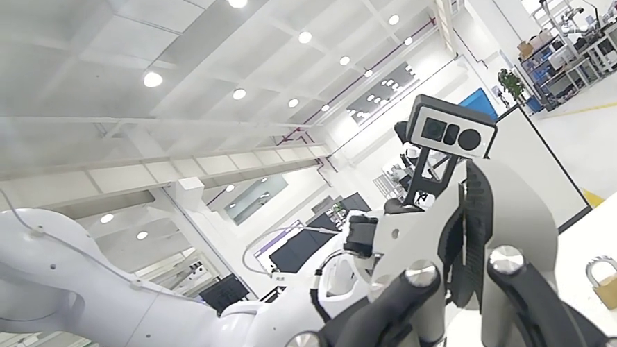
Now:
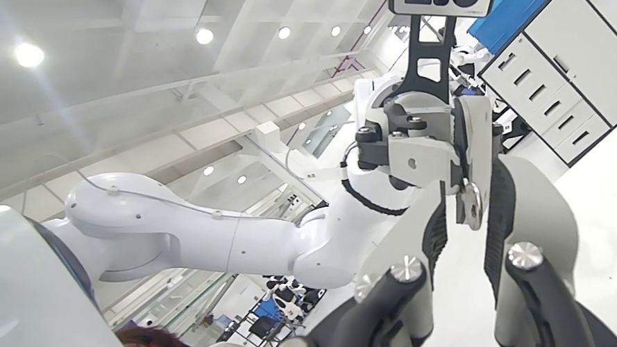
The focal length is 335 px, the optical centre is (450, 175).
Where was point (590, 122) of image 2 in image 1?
hidden
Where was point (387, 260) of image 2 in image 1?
moved
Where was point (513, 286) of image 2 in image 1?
moved
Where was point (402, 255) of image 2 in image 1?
moved
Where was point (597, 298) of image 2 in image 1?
out of view
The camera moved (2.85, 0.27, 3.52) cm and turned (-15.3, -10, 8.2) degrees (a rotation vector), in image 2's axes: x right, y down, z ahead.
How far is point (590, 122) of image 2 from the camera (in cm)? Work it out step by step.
Match in image 1: hidden, so can't triangulate
Estimated depth ≈ 202.3 cm
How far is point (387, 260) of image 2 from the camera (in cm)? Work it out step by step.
Match in image 1: it moved, so can't triangulate
Estimated depth ≈ 10.1 cm
